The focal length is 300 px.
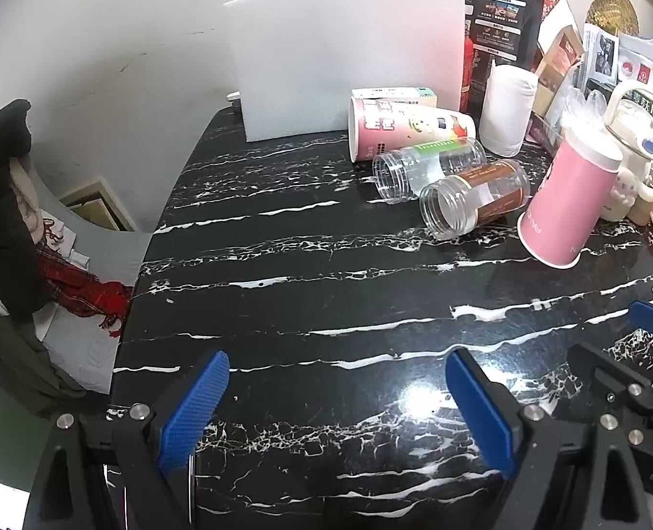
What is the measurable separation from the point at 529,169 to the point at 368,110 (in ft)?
0.849

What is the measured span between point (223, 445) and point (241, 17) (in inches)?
20.45

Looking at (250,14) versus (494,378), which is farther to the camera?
(250,14)

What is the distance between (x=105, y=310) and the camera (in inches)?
24.18

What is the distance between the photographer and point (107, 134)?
592 millimetres

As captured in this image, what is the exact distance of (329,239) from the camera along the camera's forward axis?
0.305 meters

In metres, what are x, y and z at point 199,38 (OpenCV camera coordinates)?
(-0.279, -0.482, 0.455)

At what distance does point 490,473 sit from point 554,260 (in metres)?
0.219

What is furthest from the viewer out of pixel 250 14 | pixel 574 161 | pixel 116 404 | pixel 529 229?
pixel 250 14

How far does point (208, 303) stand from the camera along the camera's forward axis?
274 mm

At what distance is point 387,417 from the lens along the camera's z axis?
0.195 metres

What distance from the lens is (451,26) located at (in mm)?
293

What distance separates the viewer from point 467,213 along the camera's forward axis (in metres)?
0.247

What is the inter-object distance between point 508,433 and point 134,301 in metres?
0.350

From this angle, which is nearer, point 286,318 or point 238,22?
point 286,318

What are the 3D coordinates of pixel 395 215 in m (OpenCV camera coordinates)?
(0.075, -0.054, 0.316)

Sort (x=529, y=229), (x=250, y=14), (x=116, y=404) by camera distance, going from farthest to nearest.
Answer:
(x=250, y=14) > (x=529, y=229) > (x=116, y=404)

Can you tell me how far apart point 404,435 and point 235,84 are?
690 millimetres

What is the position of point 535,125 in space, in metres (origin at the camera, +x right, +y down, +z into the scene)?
(0.358, -0.242, 0.377)

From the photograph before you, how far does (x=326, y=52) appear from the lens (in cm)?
35.4

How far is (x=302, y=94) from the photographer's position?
40.3 cm

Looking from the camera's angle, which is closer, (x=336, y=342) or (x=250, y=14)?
(x=336, y=342)

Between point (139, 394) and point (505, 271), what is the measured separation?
0.375 meters
